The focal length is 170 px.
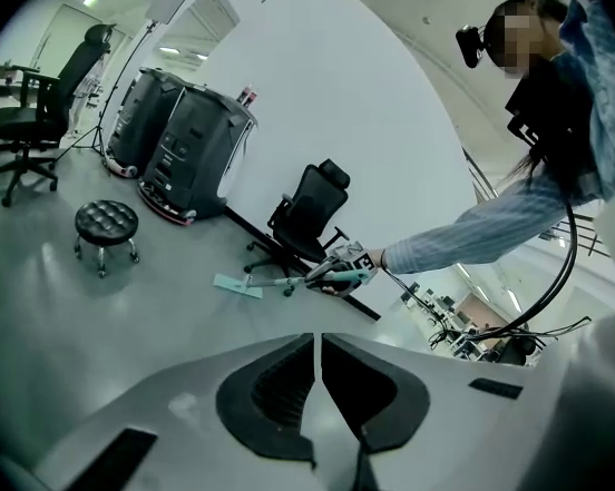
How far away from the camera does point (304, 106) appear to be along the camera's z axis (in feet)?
4.777

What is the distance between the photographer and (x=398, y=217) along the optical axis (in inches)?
67.01

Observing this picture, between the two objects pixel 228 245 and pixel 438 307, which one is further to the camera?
pixel 438 307

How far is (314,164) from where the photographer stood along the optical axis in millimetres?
1637

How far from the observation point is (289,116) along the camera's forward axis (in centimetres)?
150.2

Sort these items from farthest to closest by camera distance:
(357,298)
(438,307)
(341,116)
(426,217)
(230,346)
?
(438,307) → (357,298) → (426,217) → (341,116) → (230,346)

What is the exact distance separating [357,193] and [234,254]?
4.399ft

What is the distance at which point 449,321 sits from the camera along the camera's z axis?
4.666 m

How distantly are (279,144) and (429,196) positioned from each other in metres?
1.718

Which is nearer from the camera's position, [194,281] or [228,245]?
[194,281]

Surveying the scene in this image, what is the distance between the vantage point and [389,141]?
1.482 metres

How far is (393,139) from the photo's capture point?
57.80 inches

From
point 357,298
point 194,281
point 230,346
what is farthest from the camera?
point 357,298

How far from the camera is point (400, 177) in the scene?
5.167ft

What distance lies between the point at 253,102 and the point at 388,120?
1422 millimetres

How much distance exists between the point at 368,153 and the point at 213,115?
4.635 ft

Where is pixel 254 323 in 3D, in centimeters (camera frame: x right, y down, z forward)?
(-32.9, 47.9, 95.6)

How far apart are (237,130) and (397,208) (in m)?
1.699

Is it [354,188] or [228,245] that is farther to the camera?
[354,188]

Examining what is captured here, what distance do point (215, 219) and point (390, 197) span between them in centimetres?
188.0

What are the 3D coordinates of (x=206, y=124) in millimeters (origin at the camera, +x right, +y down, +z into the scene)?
(-718, -869, 958)

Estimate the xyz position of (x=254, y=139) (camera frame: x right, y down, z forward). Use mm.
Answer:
(-565, -1130, 1601)

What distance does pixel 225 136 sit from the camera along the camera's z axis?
1.108 m
